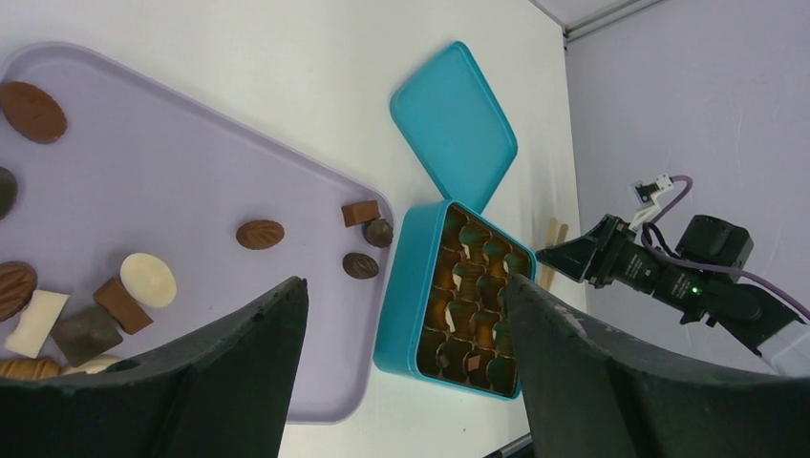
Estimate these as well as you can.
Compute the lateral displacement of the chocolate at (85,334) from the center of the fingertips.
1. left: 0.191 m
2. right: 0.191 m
1
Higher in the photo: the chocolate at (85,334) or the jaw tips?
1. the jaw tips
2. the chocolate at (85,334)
1
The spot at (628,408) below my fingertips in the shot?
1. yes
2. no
1
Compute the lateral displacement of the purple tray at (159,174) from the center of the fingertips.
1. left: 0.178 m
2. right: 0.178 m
1
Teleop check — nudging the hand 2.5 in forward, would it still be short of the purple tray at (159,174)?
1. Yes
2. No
1
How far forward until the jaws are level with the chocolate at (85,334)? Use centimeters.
2.7 cm.
